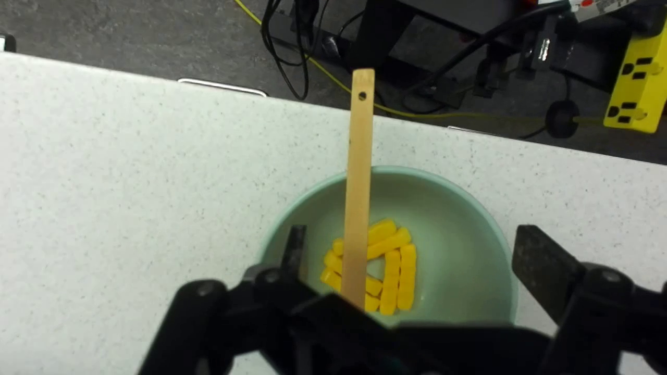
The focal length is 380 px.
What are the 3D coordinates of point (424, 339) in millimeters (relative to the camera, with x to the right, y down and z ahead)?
(20, 34, 87)

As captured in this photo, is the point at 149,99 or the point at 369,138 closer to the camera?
the point at 369,138

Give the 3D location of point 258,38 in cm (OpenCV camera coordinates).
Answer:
(-22.7, -44.5, 113.4)

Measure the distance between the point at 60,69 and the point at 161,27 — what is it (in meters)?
0.94

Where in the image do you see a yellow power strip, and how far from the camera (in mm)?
(637,78), 340 mm

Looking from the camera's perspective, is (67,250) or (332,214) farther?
(67,250)

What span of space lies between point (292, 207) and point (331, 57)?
947 mm

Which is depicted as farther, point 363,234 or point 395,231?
point 395,231

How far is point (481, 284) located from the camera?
0.26 metres

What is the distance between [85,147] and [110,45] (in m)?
1.01

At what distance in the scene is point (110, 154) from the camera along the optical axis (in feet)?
1.01

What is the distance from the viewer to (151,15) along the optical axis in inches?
43.73

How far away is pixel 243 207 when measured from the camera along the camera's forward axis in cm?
31.7

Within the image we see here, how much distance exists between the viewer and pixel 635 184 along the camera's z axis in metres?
0.32

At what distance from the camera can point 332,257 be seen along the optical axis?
30.5 cm

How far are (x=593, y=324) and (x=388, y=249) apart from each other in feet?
0.72

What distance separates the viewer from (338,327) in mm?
85

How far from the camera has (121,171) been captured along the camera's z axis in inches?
12.24
